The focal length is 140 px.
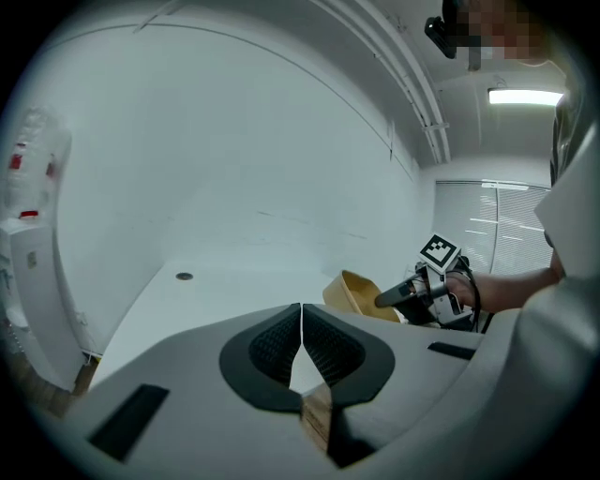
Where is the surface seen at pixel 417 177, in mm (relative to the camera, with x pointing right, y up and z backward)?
(2355, 1248, -2261)

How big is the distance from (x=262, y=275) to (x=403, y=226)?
2213 millimetres

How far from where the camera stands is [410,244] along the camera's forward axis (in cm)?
227.7

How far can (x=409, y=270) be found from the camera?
2.385 meters

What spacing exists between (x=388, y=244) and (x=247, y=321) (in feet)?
6.449

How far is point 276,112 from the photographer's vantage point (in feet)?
2.187

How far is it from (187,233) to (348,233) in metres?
1.089

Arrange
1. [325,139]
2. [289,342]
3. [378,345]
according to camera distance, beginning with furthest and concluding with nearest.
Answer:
[325,139], [289,342], [378,345]

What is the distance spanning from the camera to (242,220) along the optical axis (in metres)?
0.670

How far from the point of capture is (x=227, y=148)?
0.572 metres

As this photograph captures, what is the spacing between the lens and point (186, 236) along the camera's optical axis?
53.2 cm

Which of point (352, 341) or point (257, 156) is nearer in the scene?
point (352, 341)

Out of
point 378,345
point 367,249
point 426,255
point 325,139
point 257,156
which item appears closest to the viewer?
point 378,345

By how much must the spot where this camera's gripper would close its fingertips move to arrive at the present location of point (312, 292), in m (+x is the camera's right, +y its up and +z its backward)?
(0.046, -0.203, -0.546)

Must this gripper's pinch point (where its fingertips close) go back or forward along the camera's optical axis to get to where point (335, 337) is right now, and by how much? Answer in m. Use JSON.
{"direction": "back", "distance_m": 0.038}

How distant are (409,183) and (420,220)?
0.932 meters

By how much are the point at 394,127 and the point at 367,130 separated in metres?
0.841

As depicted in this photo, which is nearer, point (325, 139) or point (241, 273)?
point (241, 273)

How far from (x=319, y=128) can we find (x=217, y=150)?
0.703 meters

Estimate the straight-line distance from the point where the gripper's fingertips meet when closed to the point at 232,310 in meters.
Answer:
0.385

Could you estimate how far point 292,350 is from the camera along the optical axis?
0.298ft

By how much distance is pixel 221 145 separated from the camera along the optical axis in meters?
0.555

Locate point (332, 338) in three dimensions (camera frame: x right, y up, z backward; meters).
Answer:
(0.019, -0.060, -0.074)

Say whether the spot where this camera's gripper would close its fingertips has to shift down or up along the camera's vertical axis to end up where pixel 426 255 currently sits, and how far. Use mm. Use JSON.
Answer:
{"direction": "up", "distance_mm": 23}

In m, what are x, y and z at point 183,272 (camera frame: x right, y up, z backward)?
(-0.494, -0.140, -0.483)

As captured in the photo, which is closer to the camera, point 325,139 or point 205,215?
point 205,215

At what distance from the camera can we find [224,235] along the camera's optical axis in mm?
631
